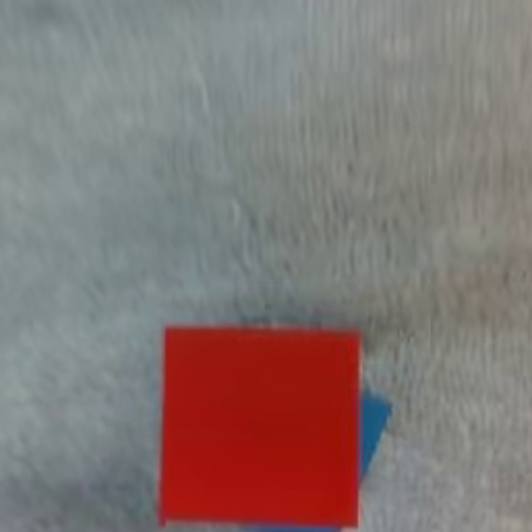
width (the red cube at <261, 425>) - 39mm
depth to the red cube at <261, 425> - 249mm
